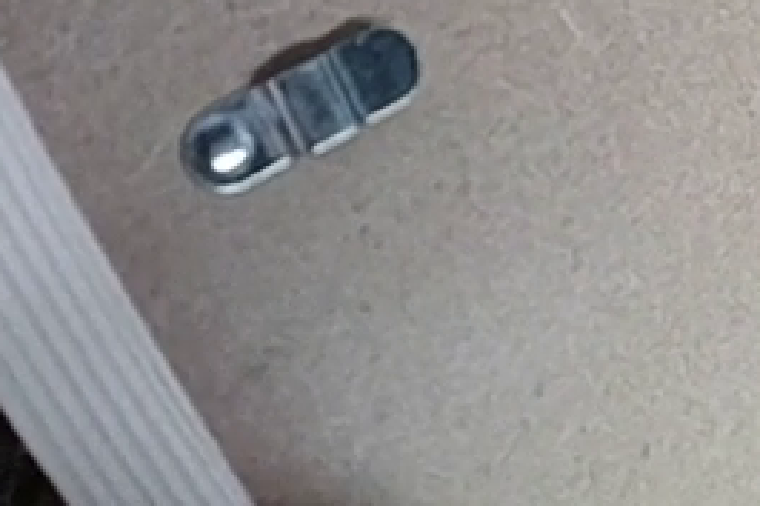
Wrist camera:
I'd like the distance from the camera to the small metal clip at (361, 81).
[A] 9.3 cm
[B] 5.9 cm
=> [A]
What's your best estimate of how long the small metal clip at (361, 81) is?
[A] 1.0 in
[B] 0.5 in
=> [A]
